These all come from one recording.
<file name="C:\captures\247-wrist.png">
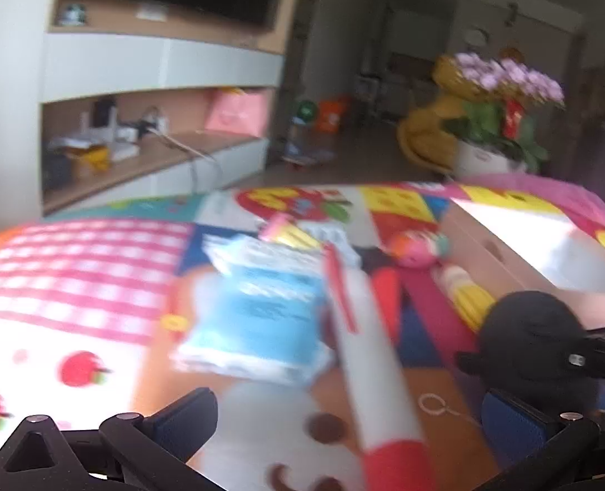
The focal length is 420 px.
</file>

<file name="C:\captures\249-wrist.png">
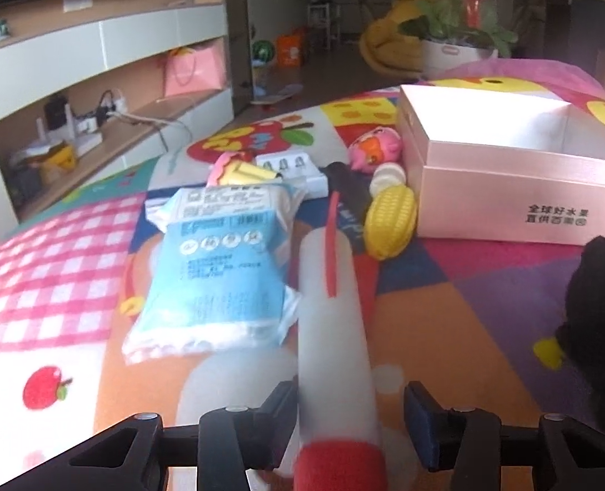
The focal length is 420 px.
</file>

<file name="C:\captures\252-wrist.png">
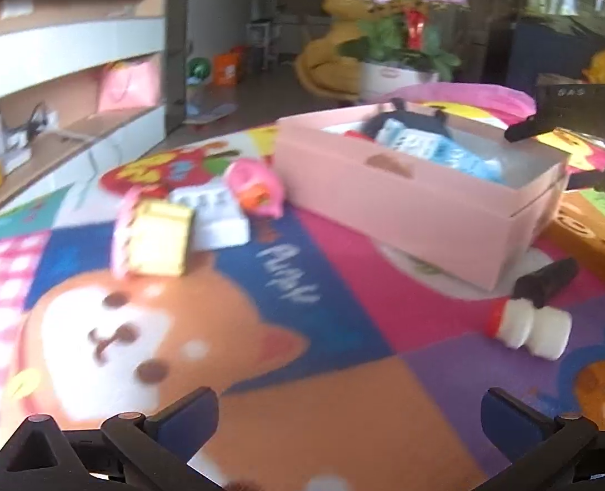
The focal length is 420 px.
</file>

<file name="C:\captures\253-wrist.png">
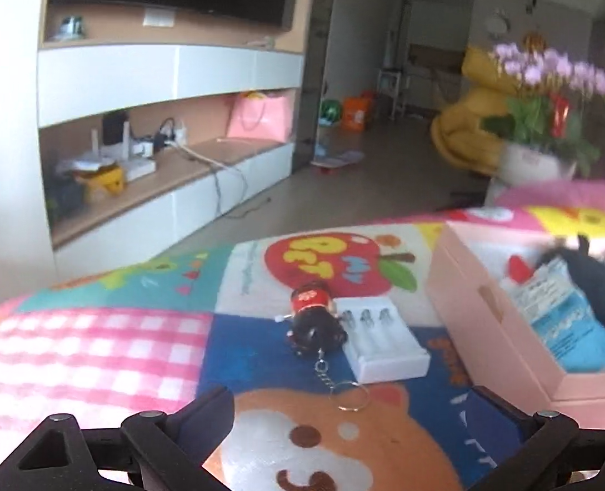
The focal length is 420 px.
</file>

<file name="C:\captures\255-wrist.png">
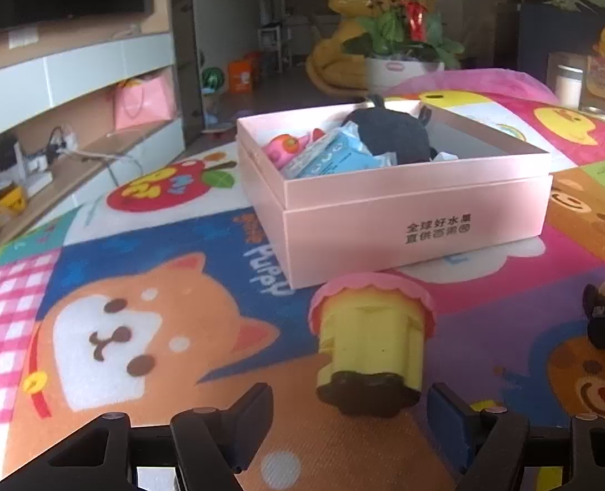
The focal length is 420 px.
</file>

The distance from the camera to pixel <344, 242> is 0.24 m.
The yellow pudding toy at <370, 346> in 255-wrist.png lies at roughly 0.14 m from the camera.
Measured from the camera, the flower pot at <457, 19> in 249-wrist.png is 1.12 m away.
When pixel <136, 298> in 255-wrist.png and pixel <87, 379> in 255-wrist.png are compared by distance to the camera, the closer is pixel <87, 379> in 255-wrist.png.
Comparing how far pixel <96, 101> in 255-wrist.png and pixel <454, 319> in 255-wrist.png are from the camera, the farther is pixel <96, 101> in 255-wrist.png.
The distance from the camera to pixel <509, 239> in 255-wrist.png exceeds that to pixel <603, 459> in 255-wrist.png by 0.21 m.
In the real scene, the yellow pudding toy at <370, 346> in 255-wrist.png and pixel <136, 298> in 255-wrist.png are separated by 0.18 m, point to point.
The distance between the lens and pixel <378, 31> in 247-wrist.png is 5.33 m.
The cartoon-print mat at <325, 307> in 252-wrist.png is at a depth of 0.22 m.
